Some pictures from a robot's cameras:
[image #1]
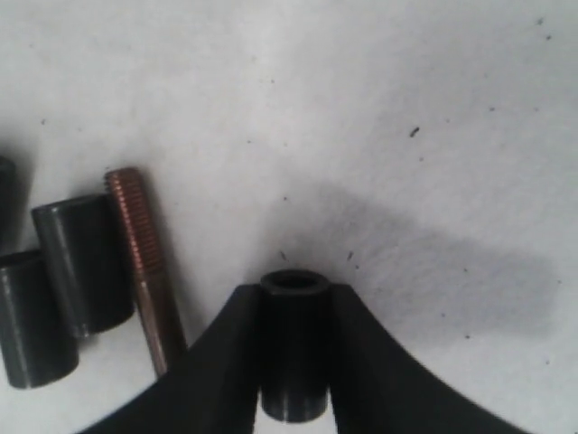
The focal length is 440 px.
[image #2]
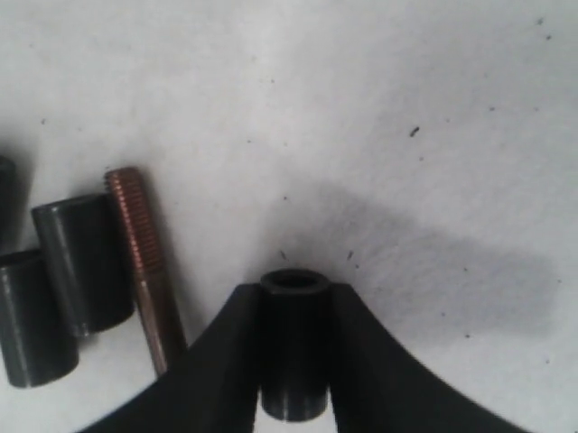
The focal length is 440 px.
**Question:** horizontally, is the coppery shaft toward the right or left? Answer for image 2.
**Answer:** Left.

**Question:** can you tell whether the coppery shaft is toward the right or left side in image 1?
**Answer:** Left.

